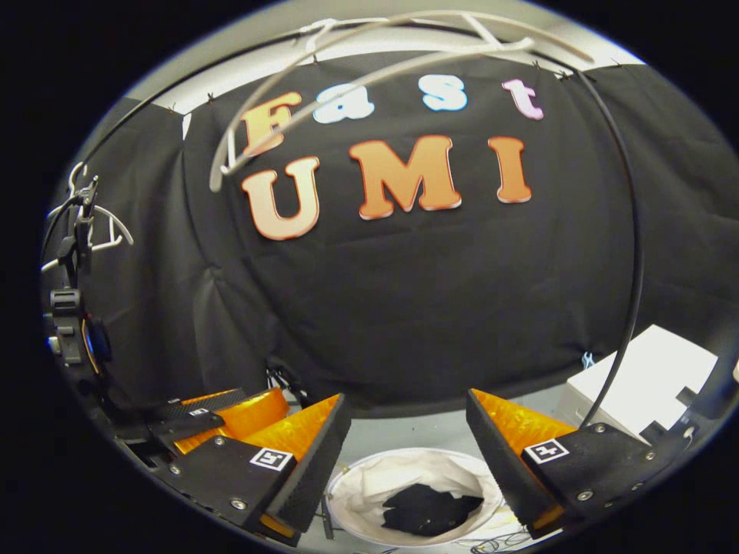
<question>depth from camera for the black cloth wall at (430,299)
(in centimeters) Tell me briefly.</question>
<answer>Somewhere near 93.8 cm.</answer>
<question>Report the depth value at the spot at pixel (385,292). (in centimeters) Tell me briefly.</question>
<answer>Close to 93.3 cm.</answer>
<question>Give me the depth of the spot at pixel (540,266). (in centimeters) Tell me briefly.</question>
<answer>Approximately 85.7 cm.</answer>
